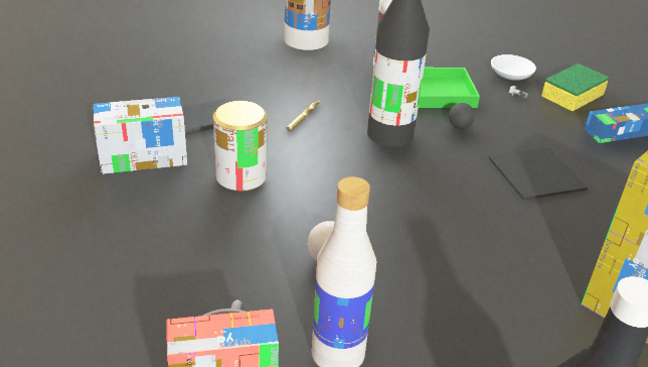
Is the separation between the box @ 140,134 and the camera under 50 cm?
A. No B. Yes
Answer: A
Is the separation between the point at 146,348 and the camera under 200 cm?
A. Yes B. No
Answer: A
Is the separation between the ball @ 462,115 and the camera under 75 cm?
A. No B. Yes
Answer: A
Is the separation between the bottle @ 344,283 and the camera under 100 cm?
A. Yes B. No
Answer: A
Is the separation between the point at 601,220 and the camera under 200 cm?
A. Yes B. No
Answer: A
